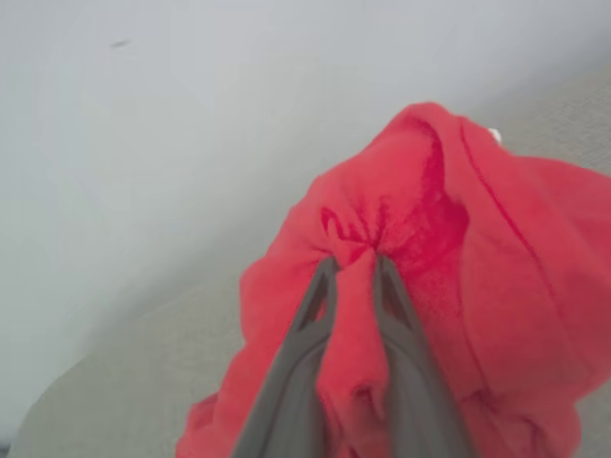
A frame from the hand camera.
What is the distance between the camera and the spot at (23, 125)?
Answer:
380 millimeters.
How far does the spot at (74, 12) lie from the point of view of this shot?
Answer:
333 millimeters.
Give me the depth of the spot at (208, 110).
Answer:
413 millimeters.
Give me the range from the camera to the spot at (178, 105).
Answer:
403 millimeters.
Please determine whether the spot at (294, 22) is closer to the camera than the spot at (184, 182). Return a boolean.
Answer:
True
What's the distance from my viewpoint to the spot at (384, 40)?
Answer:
408 millimeters.
